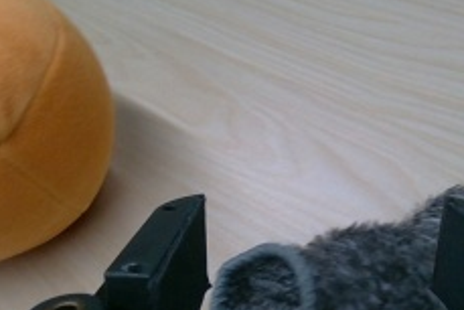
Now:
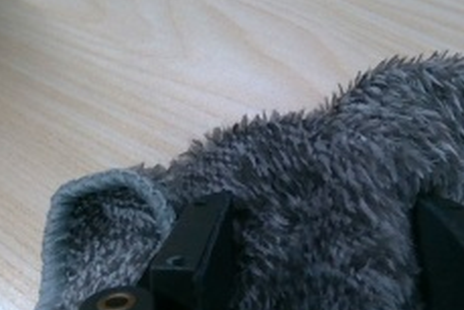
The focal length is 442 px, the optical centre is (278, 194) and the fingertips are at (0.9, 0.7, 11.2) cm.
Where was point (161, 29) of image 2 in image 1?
[282, 156]
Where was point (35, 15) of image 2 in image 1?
[193, 142]
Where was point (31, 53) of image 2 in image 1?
[191, 170]
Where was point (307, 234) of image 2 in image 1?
out of view
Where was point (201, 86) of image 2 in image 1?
[312, 199]
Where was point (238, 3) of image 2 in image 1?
[339, 138]
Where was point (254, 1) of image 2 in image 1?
[351, 137]
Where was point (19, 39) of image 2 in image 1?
[182, 159]
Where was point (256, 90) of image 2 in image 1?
[352, 204]
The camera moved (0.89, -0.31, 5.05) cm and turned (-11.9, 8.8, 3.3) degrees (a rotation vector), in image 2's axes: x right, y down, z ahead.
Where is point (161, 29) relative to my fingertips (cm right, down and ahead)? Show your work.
Same point in image 1: (282, 156)
Lens distortion: small
Without the rotation = (282, 156) rotated by (11.9, -8.8, -3.3) degrees = (207, 61)
Parallax in x = 207 - 161 = 46 px
Pixels from centre = 207 - 278 = -71 px
Depth = (focal length × move right - pixels from centre × move ahead) / parallax = (442 × 0.89 - (-71) × 5.05) / 46 = (393.38 - (-358.55)) / 46 = 751.93 / 46 = 16.3 cm
Right of the camera = (x - centre x) × depth / focal length = (161 - 278) × 16.3 / 442 = -4.3 cm
Down from the camera = (y - centre y) × depth / focal length = (29 - 194) × 16.3 / 442 = -6.1 cm
Offset = (right, down, depth) - fingertips = (-4.3, -6.1, 16.3) - (0.9, 0.7, 11.2) = (-5.2, -6.8, 5.1) cm
Between the fingers? no
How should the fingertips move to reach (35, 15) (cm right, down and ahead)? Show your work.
Same point in image 1: (193, 142)
Lens distortion: small
Without the rotation = (193, 142) rotated by (11.9, -8.8, -3.3) degrees = (108, 48)
Parallax in x = 108 - 35 = 73 px
Pixels from centre = 108 - 278 = -170 px
Depth = (focal length × move right - pixels from centre × move ahead) / parallax = (442 × 0.89 - (-170) × 5.05) / 73 = (393.38 - (-858.5)) / 73 = 1251.88 / 73 = 17.1 cm
Right of the camera = (x - centre x) × depth / focal length = (35 - 278) × 17.1 / 442 = -9.4 cm
Down from the camera = (y - centre y) × depth / focal length = (15 - 194) × 17.1 / 442 = -6.9 cm
Offset = (right, down, depth) - fingertips = (-9.4, -6.9, 17.1) - (0.9, 0.7, 11.2) = (-10.3, -7.6, 5.9) cm
Between the fingers? no
